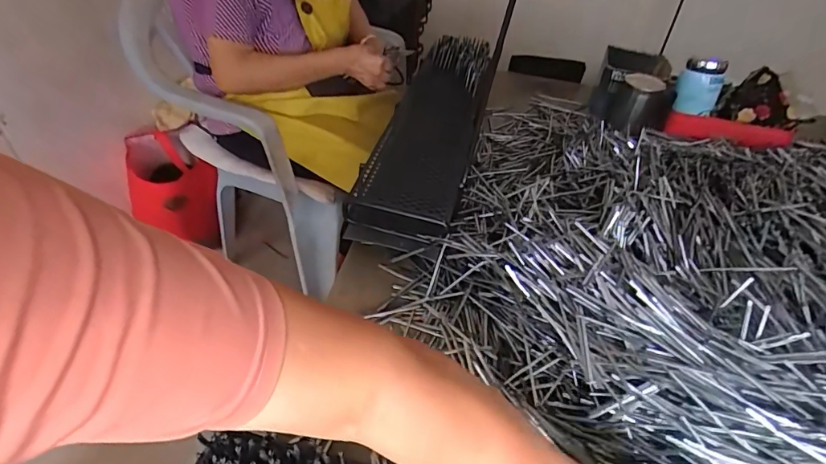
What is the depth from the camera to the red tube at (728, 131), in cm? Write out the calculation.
Edge pixels: (665, 122), (792, 140)
Actual span parallel to the image plane ≈ 28.1 cm
Span in pixels = sqrt((792 - 665)^2 + (140 - 122)^2) = 128 px
Focal length ≈ 460 px
Depth = focal length * actual span / span in pixels = 460 * 28.1 / 128 = 101.0 cm
